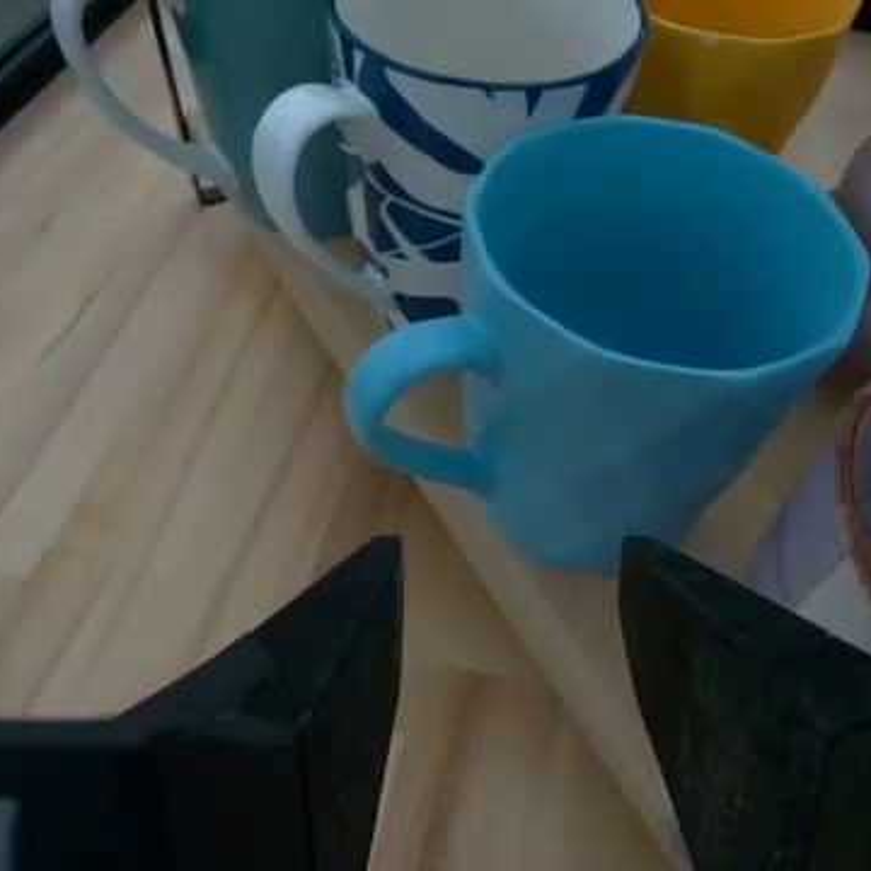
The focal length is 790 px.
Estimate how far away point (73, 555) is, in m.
0.266
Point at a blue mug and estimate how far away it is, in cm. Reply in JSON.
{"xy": [666, 269], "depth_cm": 21.4}
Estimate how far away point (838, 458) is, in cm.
12.6
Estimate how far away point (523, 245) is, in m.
0.202
